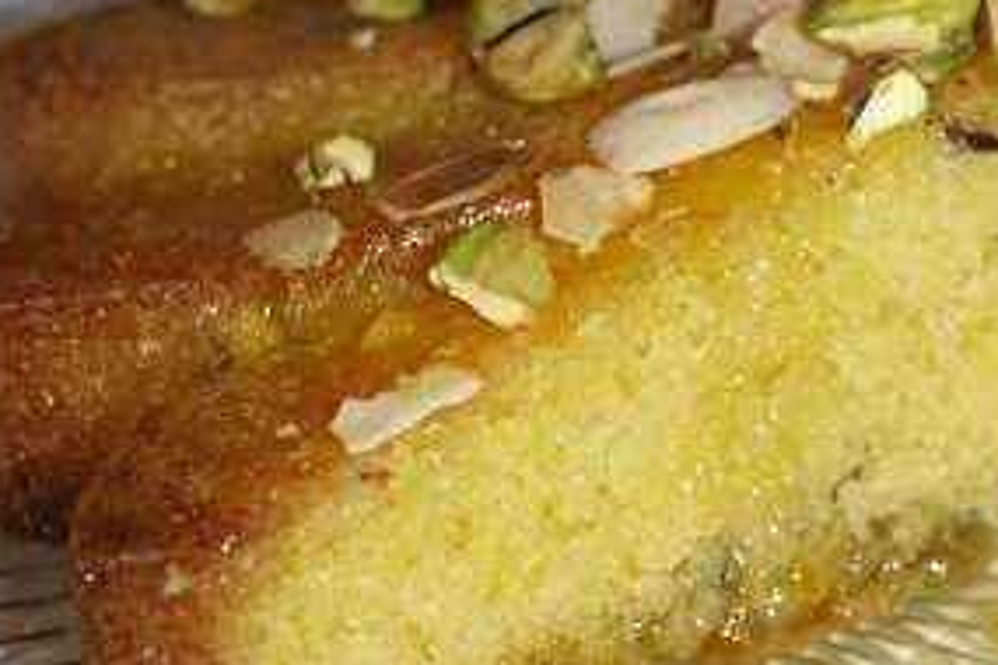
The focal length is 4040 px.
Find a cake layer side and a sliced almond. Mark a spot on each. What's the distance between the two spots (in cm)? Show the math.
Cake layer side: at (684, 435), depth: about 35.4 cm
Sliced almond: at (691, 120), depth: about 35.1 cm
Gap across the image: about 2.7 cm
Depth gap = 35.4 - 35.1 = 0.3 cm
Total distance = sqrt(gap across the image^2 + depth gap^2) = sqrt(2.7^2 + 0.3^2) = 2.7 cm
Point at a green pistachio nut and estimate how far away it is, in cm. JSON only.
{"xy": [905, 15], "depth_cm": 35.9}
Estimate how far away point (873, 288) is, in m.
0.361
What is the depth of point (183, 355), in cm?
35.2
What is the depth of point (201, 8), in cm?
39.8
